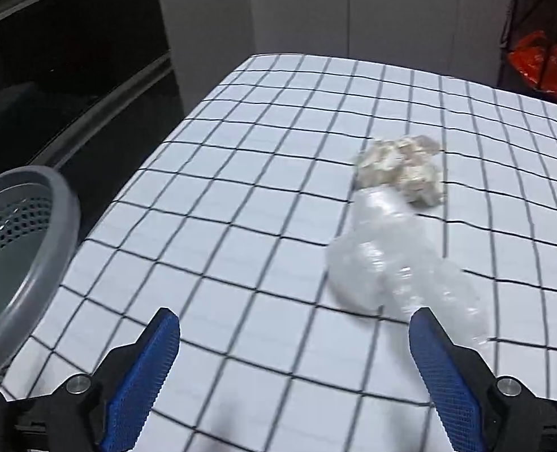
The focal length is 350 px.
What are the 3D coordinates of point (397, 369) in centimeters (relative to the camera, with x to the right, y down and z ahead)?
(6.4, 7.8, 17.0)

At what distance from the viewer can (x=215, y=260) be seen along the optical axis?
0.771ft

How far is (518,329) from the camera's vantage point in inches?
6.82

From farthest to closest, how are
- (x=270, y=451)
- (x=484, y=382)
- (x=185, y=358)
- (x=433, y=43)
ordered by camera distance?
(x=433, y=43)
(x=185, y=358)
(x=270, y=451)
(x=484, y=382)

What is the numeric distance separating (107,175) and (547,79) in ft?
3.343

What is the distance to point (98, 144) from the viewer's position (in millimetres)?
616

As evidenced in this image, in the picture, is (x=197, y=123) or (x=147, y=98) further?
(x=147, y=98)

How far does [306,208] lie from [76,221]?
0.196 m

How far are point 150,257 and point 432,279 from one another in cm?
18.9

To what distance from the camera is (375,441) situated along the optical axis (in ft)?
0.475

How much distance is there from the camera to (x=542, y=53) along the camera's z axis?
58.8 cm

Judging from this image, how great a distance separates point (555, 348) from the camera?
0.158m

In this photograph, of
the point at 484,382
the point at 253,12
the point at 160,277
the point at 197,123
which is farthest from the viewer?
the point at 253,12

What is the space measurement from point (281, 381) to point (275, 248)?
9.3 cm

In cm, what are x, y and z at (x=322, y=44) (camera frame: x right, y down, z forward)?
(14.8, -63.5, 109.4)

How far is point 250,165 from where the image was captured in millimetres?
307

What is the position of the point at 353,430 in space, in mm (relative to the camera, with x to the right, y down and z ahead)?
(37, 103, 151)

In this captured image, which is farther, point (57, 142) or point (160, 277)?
point (57, 142)

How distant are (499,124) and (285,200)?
27.5 centimetres

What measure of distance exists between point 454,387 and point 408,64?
1.197m

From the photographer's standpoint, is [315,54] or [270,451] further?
[315,54]

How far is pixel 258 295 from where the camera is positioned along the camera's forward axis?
8.39 inches

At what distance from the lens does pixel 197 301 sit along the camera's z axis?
8.39 inches
